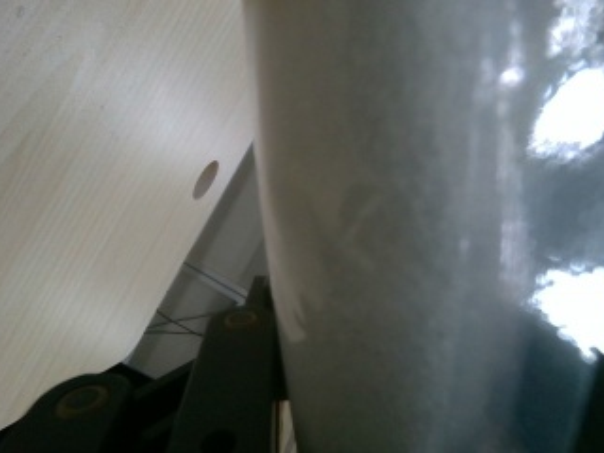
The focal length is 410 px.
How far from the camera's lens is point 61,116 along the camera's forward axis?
0.725ft

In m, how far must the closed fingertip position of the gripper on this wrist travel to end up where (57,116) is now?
0.189

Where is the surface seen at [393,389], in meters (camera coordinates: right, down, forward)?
(0.015, 0.027, 0.067)

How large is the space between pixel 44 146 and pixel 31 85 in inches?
1.47

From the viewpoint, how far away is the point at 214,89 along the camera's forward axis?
37.2cm

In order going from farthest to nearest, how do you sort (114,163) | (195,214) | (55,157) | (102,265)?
(195,214)
(102,265)
(114,163)
(55,157)

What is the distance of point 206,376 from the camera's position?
0.066 metres

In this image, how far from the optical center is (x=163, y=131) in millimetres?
330

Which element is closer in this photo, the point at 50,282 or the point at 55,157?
the point at 55,157

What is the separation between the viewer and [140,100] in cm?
27.9

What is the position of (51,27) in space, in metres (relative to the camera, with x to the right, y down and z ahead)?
(-0.110, -0.088, 0.188)

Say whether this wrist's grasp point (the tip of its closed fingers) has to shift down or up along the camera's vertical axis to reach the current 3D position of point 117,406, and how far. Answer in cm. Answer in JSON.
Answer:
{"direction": "down", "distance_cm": 2.0}

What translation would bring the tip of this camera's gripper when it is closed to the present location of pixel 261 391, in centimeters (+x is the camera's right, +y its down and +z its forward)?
(-2.3, 1.9, -4.8)

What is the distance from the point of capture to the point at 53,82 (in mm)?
205

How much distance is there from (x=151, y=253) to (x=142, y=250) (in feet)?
0.106

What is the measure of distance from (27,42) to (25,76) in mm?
15

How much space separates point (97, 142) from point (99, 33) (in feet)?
0.229

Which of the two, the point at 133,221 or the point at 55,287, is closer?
the point at 55,287

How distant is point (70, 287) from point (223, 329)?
0.299 metres

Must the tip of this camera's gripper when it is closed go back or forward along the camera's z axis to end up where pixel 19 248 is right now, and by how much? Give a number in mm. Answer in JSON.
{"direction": "forward", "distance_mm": 136}

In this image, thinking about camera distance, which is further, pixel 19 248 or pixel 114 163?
pixel 114 163

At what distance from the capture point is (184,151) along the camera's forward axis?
0.385 meters

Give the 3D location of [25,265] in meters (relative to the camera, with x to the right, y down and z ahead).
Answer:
(-0.168, 0.024, 0.261)

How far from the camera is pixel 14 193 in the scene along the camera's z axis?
0.724 feet

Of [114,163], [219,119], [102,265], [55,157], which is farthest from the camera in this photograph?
[219,119]

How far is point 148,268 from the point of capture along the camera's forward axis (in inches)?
18.16

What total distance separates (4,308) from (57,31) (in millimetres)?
174
